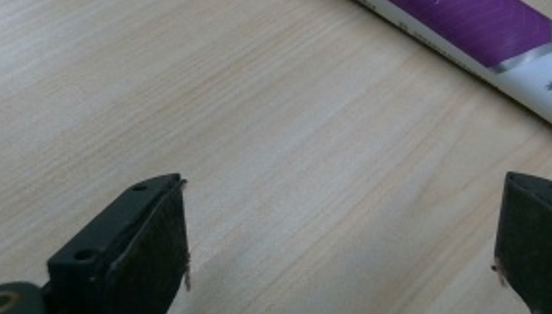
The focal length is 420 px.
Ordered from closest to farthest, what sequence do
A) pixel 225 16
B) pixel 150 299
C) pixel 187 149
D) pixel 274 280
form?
pixel 150 299
pixel 274 280
pixel 187 149
pixel 225 16

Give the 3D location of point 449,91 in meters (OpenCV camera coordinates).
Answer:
(0.066, -0.025, 0.155)

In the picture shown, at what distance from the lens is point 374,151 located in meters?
0.142

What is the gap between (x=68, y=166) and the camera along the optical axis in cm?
13.5

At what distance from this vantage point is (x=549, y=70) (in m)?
0.139

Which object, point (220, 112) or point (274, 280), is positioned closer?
point (274, 280)

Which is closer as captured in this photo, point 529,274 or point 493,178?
point 529,274

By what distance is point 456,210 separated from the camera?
0.131 metres

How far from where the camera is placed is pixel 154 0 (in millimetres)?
174

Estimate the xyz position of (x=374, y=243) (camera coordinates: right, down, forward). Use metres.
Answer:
(0.030, 0.026, 0.125)

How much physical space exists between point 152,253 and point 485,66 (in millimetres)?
132

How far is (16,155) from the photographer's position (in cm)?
13.7

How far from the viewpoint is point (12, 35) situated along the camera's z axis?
162 millimetres

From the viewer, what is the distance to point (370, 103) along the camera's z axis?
152 millimetres

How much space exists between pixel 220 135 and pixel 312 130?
3.2cm

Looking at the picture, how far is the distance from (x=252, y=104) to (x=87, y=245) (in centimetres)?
9.2

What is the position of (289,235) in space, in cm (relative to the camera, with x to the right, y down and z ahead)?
(0.4, 2.4, 12.6)

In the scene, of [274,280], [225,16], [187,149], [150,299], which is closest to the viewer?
[150,299]

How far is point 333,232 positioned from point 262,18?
94 millimetres

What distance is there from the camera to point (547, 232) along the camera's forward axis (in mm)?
73

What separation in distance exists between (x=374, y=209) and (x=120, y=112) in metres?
0.091

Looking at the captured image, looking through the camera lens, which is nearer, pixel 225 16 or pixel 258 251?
pixel 258 251

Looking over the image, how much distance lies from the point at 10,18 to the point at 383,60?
0.468 feet
